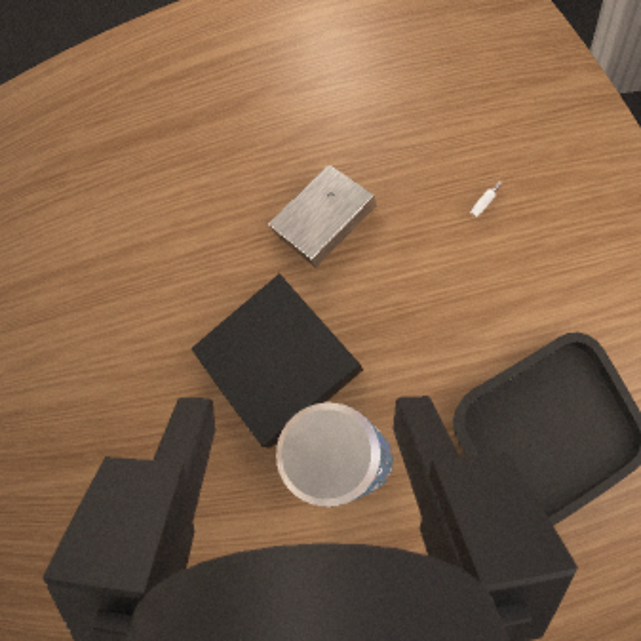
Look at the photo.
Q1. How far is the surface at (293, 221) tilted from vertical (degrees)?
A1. 90 deg.

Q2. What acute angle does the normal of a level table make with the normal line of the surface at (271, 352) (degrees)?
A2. 0 deg.

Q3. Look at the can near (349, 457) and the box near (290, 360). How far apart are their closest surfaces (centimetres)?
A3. 2.5 centimeters.

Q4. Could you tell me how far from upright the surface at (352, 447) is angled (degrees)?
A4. 90 deg.

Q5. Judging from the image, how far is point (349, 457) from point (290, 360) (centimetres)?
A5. 14.8 centimeters.

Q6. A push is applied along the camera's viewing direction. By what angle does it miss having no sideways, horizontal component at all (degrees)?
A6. 21 deg.

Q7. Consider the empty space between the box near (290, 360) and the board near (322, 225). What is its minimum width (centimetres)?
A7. 2.6 centimeters.

